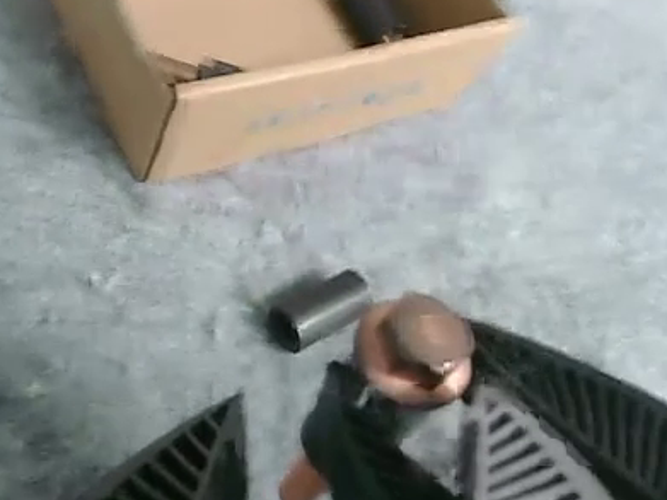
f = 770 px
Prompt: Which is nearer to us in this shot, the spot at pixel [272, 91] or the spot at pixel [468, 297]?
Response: the spot at pixel [272, 91]

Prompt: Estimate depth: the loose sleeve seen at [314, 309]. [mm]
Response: 220 millimetres

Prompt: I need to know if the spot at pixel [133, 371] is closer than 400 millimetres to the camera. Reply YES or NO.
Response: YES

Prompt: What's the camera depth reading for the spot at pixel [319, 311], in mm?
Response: 220 millimetres

